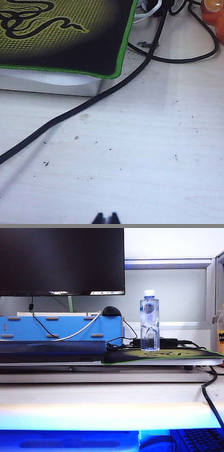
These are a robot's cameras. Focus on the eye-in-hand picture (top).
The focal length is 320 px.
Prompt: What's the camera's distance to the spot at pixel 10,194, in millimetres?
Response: about 264 mm

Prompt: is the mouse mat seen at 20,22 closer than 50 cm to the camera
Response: yes

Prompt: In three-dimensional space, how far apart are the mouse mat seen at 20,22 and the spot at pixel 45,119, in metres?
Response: about 0.110 m

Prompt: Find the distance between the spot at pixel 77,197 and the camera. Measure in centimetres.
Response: about 25.9 cm

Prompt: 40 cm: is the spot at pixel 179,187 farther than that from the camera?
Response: no

